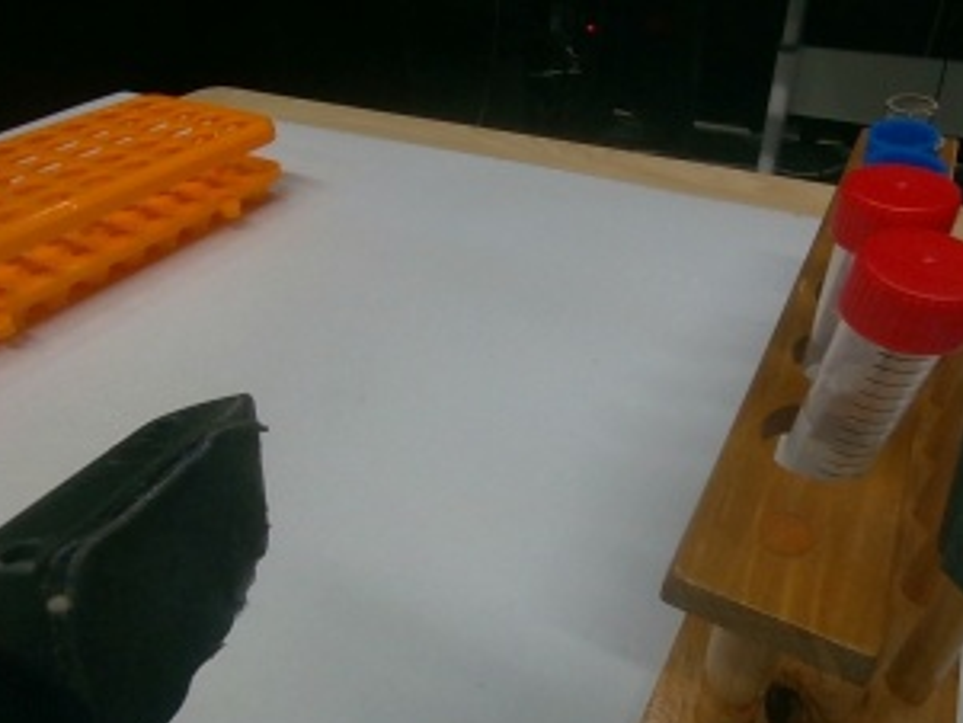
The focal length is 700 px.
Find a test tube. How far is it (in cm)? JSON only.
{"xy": [919, 289], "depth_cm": 10.2}
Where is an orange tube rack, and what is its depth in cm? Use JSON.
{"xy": [20, 222], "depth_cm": 32.1}
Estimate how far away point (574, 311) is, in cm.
33.3
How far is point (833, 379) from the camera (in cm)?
12.0
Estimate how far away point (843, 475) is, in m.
0.133
